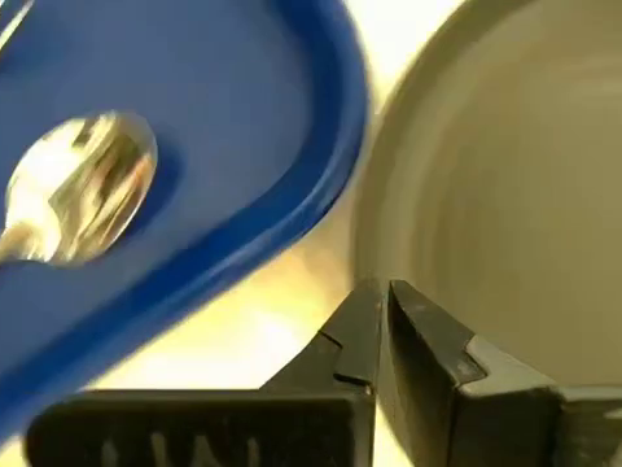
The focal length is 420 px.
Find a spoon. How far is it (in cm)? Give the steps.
Location: (84, 173)
Edges: (8, 184), (96, 255)
Size in pixels = sqrt((96 - 8)^2 + (255 - 184)^2) = 113 px
Real size: about 4.5 cm
Depth = focal length * real size / size in pixels = 420 * 4.5 / 113 = 16.7 cm
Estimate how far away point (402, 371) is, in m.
0.087
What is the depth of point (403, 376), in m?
0.087
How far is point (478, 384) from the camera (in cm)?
5.9
